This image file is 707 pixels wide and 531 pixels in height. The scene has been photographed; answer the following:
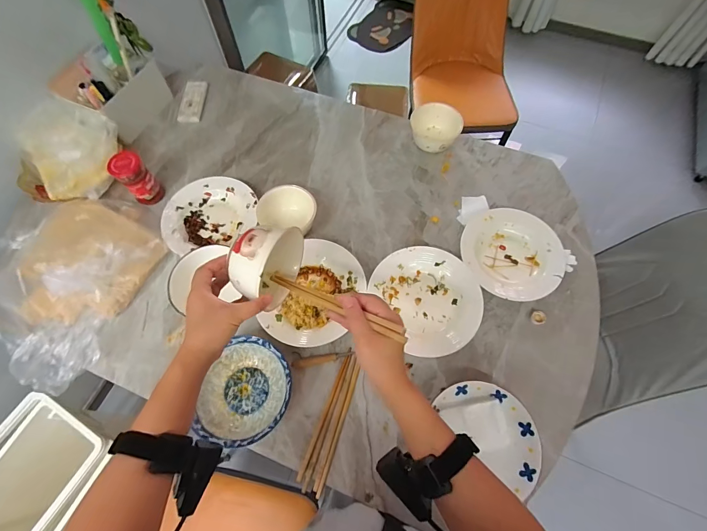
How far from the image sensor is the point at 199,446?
38.5cm

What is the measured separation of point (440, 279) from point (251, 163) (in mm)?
542

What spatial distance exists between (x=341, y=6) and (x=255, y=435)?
274.9cm

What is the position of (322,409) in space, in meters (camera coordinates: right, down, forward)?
(-0.057, 0.261, 0.621)

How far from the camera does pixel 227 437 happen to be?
57.5cm

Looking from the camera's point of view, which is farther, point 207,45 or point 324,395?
point 207,45

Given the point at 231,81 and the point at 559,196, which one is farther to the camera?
the point at 231,81

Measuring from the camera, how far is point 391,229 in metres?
0.779

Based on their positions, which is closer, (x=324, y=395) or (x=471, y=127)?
(x=324, y=395)

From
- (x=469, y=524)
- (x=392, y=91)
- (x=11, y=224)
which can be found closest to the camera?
(x=469, y=524)

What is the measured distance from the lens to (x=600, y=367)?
0.967 meters

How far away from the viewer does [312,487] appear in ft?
1.872

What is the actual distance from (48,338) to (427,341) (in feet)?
2.415

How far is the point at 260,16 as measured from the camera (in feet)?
5.312

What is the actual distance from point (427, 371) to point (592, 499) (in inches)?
61.42

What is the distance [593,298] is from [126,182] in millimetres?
1015

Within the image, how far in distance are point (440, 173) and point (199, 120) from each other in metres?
0.646

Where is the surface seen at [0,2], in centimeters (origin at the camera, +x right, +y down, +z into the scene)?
(-79.5, -59.2, 77.0)

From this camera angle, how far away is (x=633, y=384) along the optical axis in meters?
0.892

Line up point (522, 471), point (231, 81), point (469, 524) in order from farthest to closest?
point (231, 81) → point (522, 471) → point (469, 524)

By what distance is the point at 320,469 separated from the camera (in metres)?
0.583

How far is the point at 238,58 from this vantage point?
1300 millimetres

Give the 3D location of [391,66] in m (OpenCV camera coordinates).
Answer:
(0.234, -1.211, 2.084)
